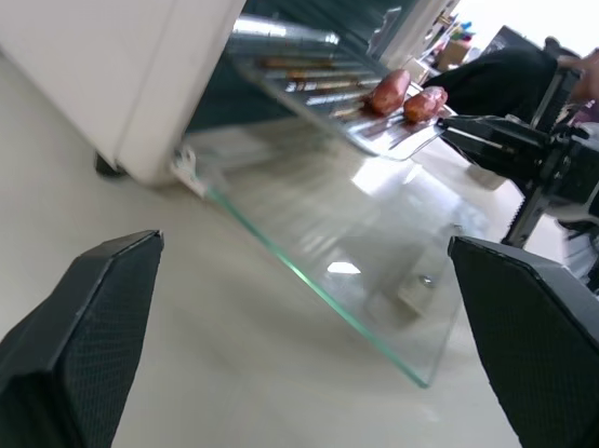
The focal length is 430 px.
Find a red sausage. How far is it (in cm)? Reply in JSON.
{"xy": [388, 95], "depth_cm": 30.3}
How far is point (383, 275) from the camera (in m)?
0.294
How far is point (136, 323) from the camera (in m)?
0.084
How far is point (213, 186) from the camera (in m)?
0.228
